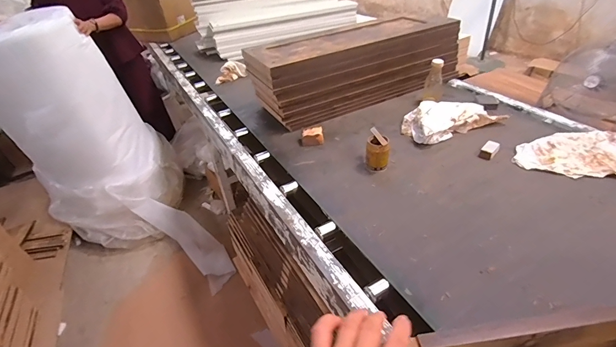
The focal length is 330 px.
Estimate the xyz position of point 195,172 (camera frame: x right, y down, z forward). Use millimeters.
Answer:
(-838, -7, 2472)

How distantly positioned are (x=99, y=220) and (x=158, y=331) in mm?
832

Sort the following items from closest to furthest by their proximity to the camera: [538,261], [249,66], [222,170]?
[538,261] < [249,66] < [222,170]

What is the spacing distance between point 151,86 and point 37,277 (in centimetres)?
148.2

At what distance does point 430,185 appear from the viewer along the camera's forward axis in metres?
0.930

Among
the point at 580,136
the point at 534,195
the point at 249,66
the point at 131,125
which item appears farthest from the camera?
the point at 131,125

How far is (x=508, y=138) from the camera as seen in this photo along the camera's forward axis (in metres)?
1.056

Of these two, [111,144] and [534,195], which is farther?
[111,144]

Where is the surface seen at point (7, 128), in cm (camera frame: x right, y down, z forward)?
(-154.9, -23.5, 171.5)

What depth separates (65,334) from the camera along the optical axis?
5.229ft

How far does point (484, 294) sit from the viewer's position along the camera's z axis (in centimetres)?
64.9

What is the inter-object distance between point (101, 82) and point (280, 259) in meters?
1.469

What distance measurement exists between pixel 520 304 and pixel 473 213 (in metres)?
0.261

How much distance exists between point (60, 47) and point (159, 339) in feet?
4.666

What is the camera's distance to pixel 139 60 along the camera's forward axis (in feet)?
7.523

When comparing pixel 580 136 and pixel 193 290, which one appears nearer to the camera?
pixel 580 136

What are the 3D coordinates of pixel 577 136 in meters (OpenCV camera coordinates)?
(0.834, -0.115, 1.024)

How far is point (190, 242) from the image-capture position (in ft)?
6.359

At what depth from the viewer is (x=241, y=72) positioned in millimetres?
1714

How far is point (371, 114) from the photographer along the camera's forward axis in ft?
4.288

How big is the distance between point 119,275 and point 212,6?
1.671 meters

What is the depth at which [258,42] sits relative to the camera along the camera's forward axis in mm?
2025

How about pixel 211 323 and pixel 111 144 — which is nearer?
pixel 211 323
